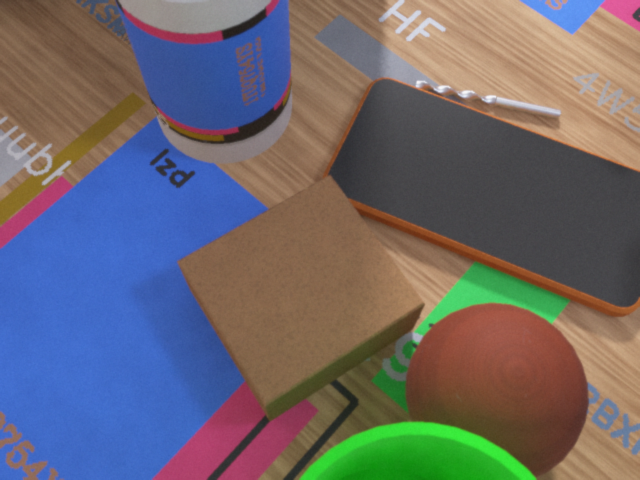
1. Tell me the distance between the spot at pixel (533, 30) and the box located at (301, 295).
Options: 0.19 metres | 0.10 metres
0.19 metres
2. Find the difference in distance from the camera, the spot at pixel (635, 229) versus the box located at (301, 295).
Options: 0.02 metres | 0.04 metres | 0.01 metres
0.04 metres
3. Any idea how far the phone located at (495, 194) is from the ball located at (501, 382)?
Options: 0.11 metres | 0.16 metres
0.11 metres
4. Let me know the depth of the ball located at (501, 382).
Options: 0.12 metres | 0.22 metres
0.22 metres
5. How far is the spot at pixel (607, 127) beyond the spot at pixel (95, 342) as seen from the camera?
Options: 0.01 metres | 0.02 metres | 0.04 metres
0.04 metres
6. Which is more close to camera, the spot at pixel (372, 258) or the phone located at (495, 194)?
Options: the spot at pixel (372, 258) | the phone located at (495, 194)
the spot at pixel (372, 258)
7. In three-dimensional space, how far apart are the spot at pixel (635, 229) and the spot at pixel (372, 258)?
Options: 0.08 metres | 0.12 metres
0.12 metres
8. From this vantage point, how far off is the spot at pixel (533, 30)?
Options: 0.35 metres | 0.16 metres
0.35 metres
